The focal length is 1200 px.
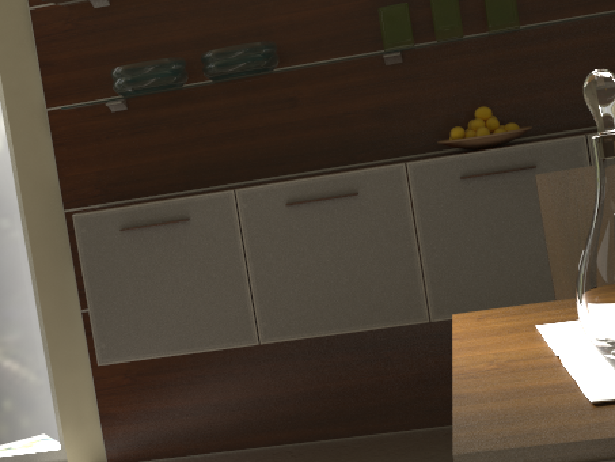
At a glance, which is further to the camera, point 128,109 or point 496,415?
point 128,109

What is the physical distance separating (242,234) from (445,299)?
76 cm

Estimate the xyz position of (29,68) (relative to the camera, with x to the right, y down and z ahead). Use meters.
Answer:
(-1.11, -0.65, 4.74)

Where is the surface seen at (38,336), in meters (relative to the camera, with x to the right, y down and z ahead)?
(-1.12, 0.44, 4.97)

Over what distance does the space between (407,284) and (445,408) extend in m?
0.64

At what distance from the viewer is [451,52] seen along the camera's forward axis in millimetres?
4502

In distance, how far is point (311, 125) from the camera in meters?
4.59

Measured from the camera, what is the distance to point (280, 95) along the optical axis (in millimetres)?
4595

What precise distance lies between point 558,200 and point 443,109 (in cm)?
176

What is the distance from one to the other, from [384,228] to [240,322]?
0.62m

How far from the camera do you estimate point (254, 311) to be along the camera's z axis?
4.36 meters

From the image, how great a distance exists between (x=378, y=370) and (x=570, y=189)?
1981mm

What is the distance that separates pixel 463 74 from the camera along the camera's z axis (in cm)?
450

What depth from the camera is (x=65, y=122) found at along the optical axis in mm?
4701

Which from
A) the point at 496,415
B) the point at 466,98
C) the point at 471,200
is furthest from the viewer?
the point at 466,98

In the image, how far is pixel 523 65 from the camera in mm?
4476

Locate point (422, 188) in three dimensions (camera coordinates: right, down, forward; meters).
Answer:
(0.40, -0.15, 4.22)

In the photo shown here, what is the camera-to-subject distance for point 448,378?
4627mm

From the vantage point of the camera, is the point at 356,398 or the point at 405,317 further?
the point at 356,398

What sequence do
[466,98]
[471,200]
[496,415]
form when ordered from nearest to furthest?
1. [496,415]
2. [471,200]
3. [466,98]

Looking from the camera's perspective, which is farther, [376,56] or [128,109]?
[128,109]

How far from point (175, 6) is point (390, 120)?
3.07 feet

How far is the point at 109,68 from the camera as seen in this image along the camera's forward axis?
4.66 meters
